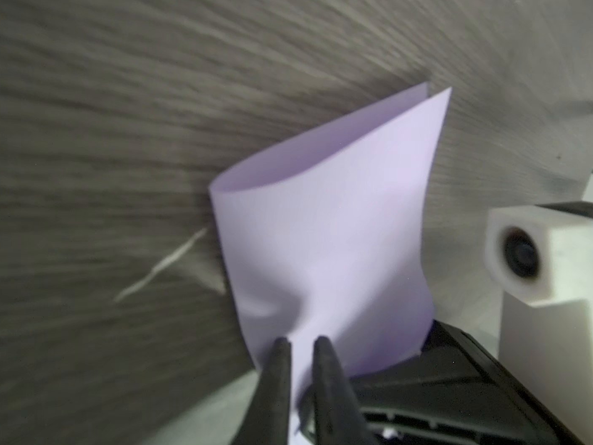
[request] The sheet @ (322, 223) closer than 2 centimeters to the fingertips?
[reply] No
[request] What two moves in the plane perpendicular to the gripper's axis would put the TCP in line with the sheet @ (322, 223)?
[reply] Right 0.9 centimeters; up 3.8 centimeters
